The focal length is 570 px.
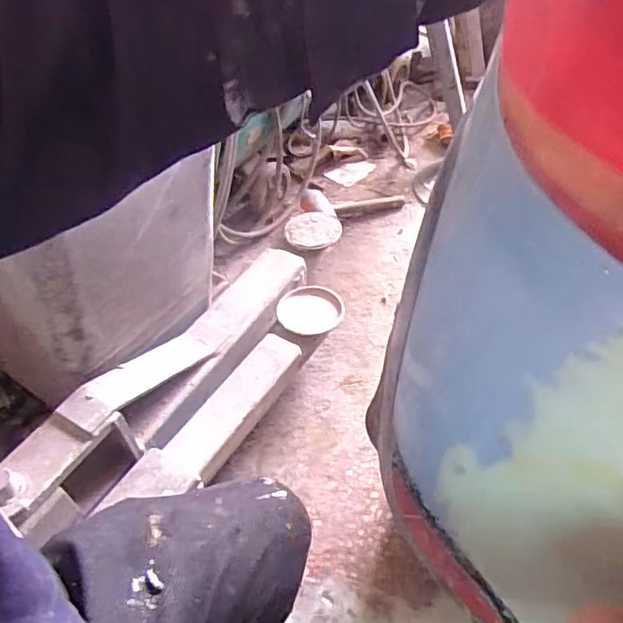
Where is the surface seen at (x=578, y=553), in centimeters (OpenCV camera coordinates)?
(17.5, 15.9, 37.4)

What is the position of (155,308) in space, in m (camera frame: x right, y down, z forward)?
(-0.266, -0.006, 0.972)

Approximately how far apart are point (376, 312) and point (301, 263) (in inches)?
7.93

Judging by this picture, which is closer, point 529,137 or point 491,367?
point 529,137

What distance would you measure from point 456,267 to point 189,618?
42.3 cm

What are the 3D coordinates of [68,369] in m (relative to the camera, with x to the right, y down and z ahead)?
(-0.382, 0.091, 0.893)

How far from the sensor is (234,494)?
675 mm

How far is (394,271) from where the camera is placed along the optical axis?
53.40 inches

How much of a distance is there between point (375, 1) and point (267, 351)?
0.858 metres

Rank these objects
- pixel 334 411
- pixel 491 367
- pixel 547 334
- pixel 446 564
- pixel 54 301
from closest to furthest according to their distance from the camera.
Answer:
1. pixel 547 334
2. pixel 491 367
3. pixel 446 564
4. pixel 54 301
5. pixel 334 411

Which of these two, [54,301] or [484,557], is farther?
[54,301]

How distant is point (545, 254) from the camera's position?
360mm

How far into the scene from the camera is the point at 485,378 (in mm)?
421

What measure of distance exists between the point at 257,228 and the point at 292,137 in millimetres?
447

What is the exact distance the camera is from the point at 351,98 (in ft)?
5.750

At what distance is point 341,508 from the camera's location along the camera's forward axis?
0.973 meters

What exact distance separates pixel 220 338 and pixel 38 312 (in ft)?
1.120

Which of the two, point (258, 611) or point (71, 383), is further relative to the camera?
point (71, 383)

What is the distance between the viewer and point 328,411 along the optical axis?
1.101m

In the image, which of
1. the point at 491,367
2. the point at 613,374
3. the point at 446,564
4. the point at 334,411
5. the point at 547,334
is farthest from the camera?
the point at 334,411

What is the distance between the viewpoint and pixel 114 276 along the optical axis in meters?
0.833

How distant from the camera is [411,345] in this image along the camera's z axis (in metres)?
0.505

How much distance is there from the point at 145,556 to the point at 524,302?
0.447 meters
